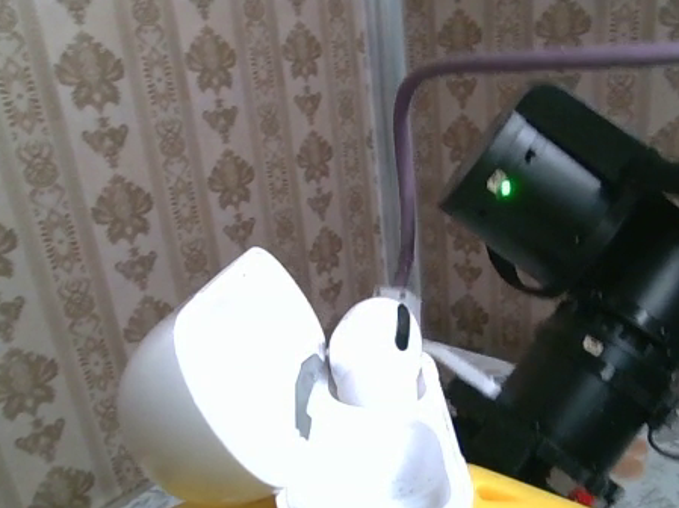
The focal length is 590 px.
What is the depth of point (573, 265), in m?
0.233
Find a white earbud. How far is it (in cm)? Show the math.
Location: (377, 339)
Edges: (328, 351), (421, 351)
Size in pixels = 421 − 328 = 93 px
Real size ≈ 1.5 cm
Distance = focal length × real size / size in pixels = 590 × 1.5 / 93 = 9.5 cm
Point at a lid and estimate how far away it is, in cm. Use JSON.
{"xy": [212, 383], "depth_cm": 5.6}
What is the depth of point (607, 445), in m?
0.228
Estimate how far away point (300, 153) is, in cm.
78.4
